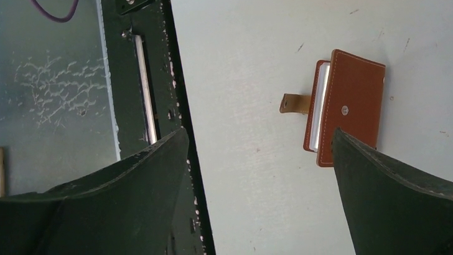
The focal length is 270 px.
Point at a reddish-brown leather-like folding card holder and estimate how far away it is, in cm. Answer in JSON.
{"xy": [344, 101], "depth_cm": 24.1}
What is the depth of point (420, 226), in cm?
6.7
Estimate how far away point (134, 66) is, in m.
0.406
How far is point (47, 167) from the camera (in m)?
0.463
